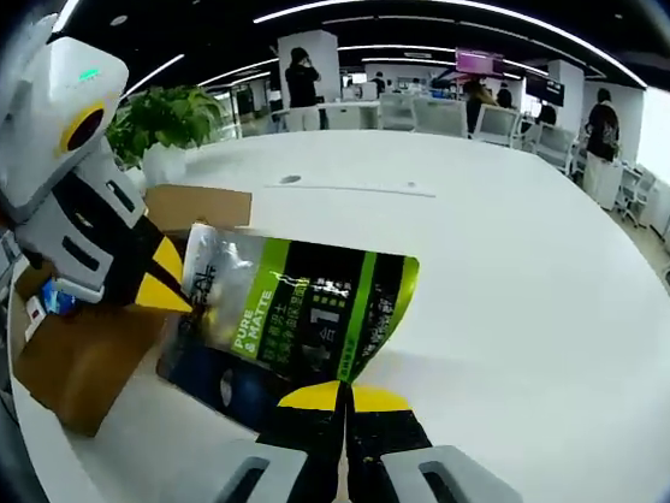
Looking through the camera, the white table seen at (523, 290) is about 18.3cm away.
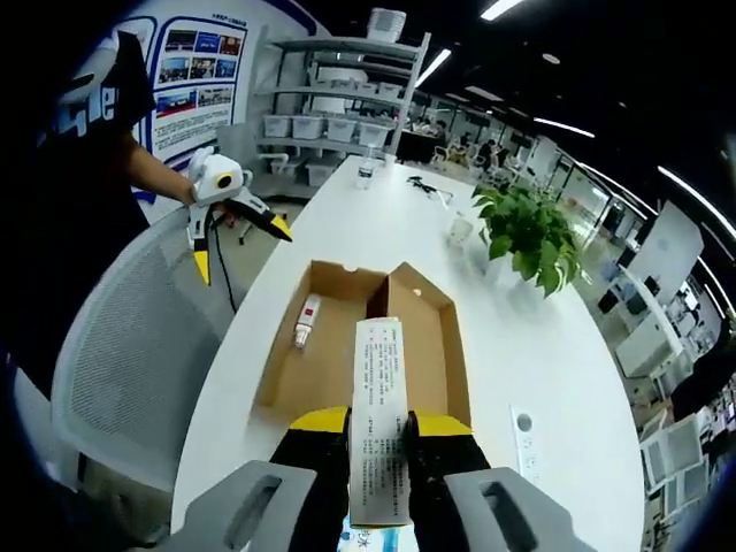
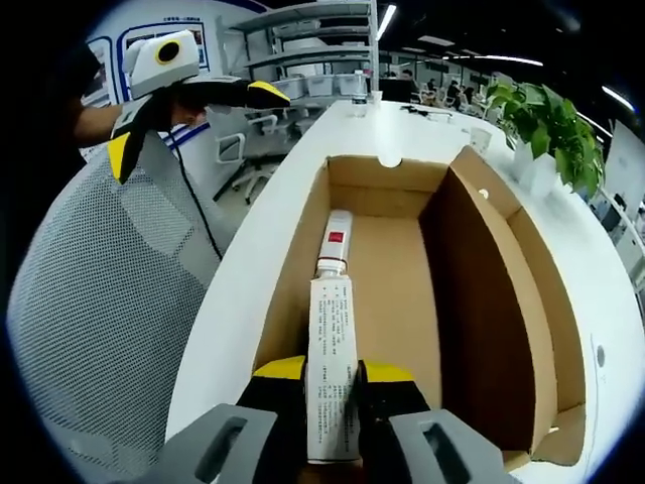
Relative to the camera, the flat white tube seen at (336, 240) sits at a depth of 22.1cm.
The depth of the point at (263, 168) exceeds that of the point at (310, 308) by 170.6cm.
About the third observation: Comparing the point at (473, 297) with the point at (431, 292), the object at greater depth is the point at (431, 292).
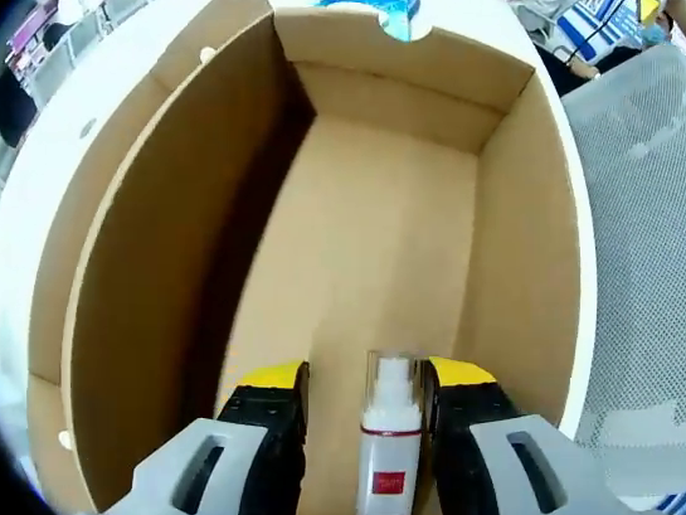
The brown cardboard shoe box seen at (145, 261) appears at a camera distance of 8.5cm.
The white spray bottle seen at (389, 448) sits 8.4cm from the camera.
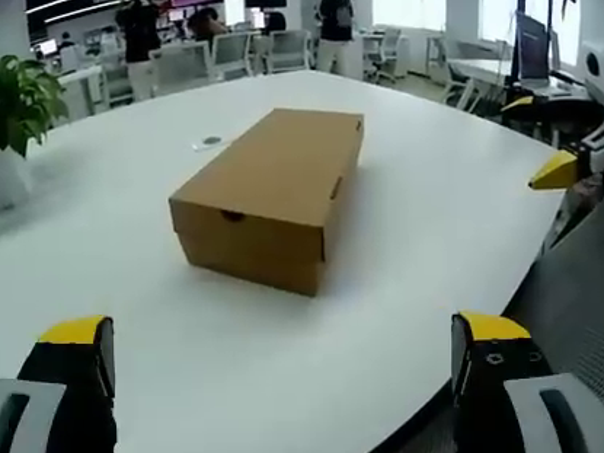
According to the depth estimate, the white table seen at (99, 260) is 33.2cm from the camera.
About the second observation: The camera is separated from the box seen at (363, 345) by 13.3cm.
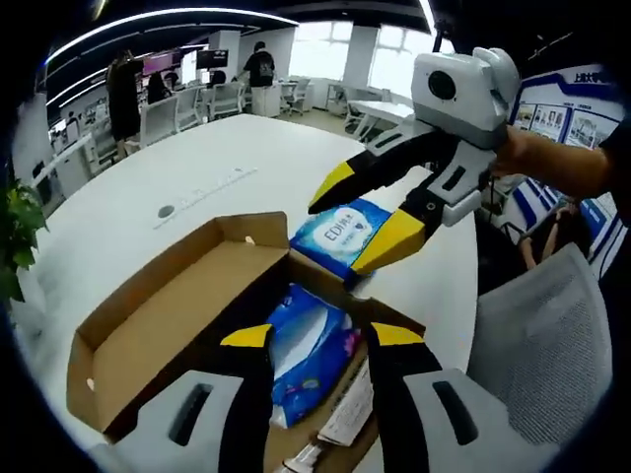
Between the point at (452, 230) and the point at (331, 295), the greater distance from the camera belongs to the point at (452, 230).
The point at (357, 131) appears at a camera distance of 205.2cm.
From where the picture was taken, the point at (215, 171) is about 46.5cm away.
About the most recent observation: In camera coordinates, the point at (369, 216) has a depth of 35.5cm.
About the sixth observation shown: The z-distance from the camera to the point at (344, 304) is 19.4cm.
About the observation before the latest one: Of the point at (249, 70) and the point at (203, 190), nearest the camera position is the point at (203, 190).
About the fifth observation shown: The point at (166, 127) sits 70.6cm from the camera.
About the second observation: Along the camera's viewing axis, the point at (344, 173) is 114.0cm out.
